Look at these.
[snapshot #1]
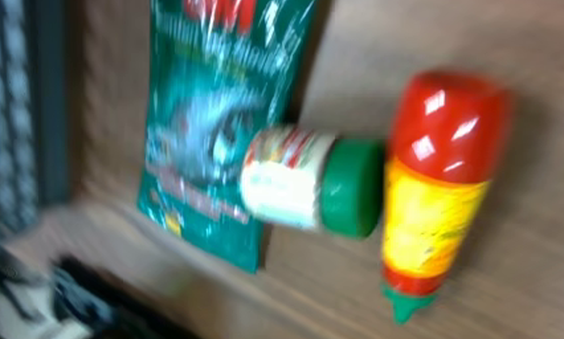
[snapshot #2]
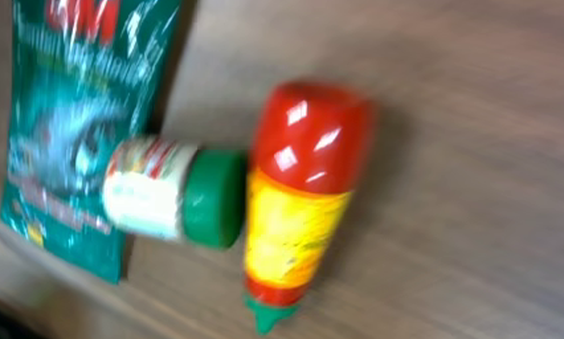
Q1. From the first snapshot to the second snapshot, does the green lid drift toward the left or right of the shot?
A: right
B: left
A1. B

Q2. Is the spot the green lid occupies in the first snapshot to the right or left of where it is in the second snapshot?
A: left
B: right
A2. B

